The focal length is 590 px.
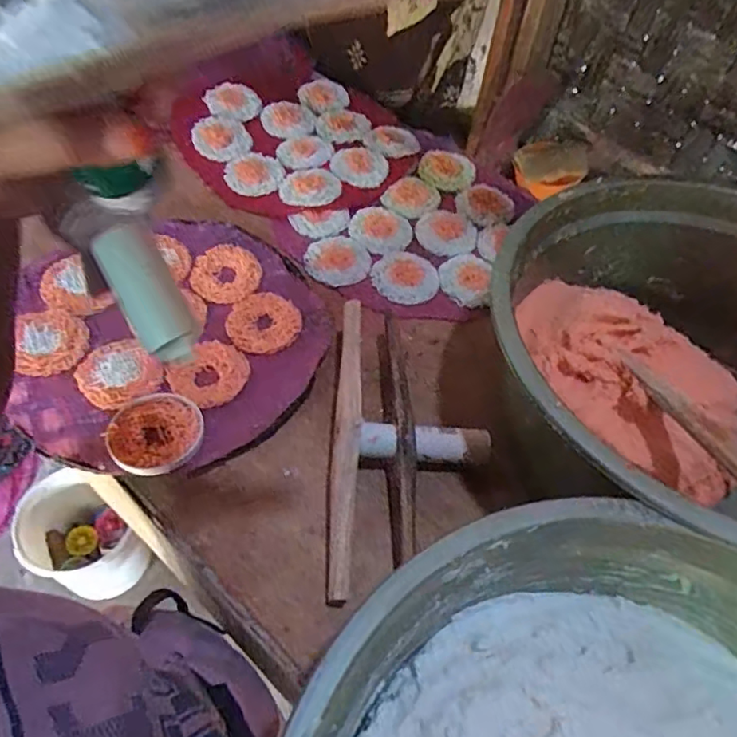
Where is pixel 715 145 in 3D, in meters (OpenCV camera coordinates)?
(0.483, -0.310, 0.818)

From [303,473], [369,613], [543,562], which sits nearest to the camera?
[369,613]

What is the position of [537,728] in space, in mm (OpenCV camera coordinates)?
(110, 234, 382)

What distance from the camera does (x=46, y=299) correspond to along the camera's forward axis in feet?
2.055

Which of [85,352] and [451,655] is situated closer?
[451,655]

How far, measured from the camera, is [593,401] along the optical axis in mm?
536

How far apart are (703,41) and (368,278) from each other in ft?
1.715

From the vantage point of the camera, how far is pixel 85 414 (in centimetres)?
57.1

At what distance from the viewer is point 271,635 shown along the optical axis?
47.7cm

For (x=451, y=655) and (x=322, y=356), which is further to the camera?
(x=322, y=356)

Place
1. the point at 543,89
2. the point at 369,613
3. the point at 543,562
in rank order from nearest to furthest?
the point at 369,613 < the point at 543,562 < the point at 543,89

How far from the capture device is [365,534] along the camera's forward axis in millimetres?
533

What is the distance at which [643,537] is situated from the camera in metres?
0.392

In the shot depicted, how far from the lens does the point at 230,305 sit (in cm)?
66.2

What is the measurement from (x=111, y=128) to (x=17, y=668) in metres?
0.223

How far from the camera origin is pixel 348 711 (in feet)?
1.100

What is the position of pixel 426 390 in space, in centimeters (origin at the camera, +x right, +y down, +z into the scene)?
(6.3, 2.4, 63.6)

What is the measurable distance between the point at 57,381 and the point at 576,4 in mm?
833

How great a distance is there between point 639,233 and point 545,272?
111 mm

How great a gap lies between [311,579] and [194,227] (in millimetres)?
442

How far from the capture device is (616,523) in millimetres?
377

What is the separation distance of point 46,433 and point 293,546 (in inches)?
10.16

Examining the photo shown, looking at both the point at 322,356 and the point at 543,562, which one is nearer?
the point at 543,562
